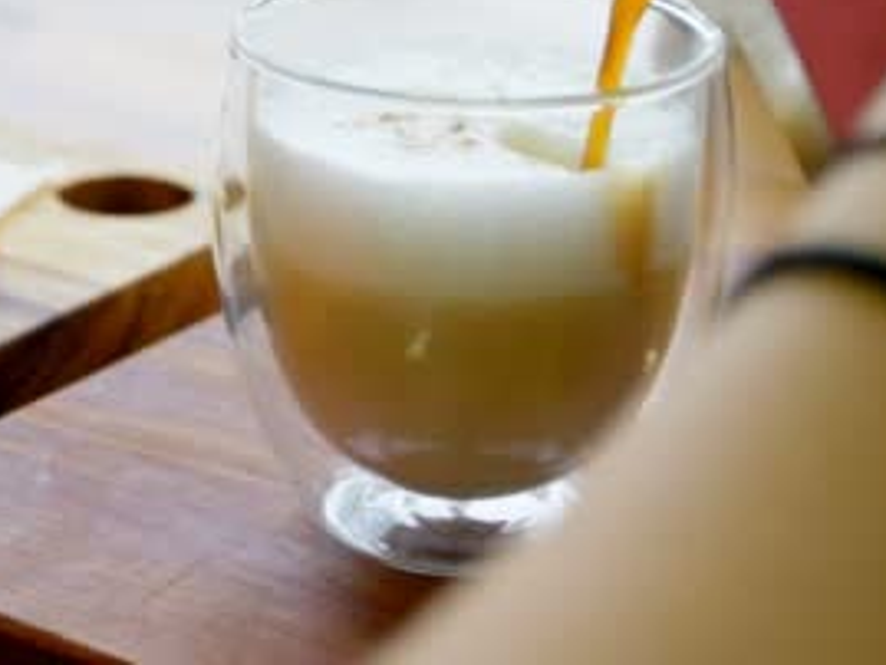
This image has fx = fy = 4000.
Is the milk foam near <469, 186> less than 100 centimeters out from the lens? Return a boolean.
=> True
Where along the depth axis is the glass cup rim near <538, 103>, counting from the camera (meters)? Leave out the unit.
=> 0.645
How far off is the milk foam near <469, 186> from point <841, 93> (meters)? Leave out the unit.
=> 0.097
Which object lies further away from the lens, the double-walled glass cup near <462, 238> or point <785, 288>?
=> double-walled glass cup near <462, 238>
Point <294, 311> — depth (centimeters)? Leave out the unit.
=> 67.3
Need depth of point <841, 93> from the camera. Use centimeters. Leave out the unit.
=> 55.9
